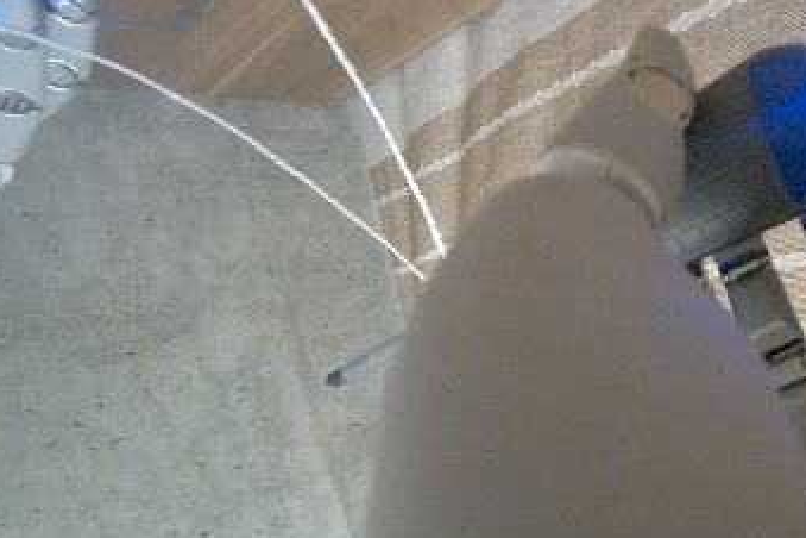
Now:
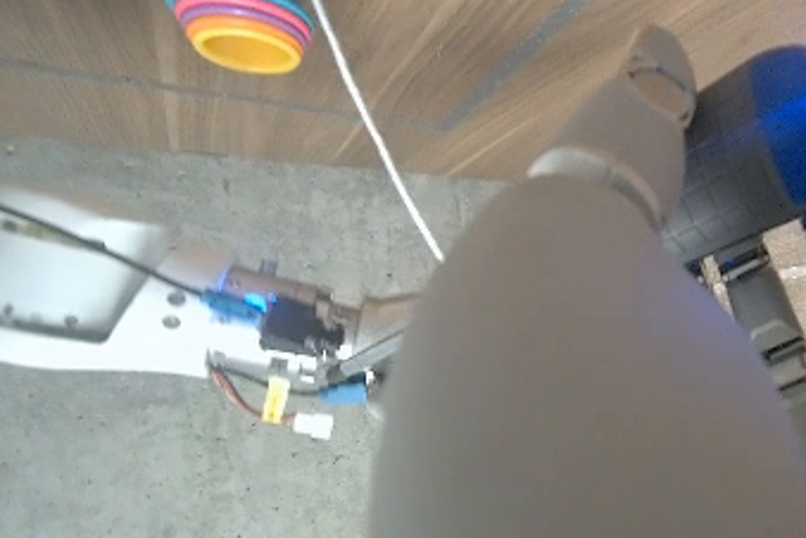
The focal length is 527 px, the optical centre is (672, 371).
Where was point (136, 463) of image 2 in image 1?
out of view
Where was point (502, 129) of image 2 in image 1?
[261, 32]
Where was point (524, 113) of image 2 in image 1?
[280, 9]
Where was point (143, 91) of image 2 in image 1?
out of view
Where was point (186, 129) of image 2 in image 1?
out of view
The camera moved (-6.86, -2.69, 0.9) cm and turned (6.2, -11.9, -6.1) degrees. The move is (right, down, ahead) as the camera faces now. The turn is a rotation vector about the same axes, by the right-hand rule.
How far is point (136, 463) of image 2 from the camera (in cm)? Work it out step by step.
Match in image 1: out of view, so can't triangulate
Depth by eye ≈ 67.7 cm
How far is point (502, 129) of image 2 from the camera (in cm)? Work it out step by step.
Match in image 1: (261, 32)
Lens distortion: small, but non-square pixels can throw off triangulation
Depth by eye ≈ 72.6 cm
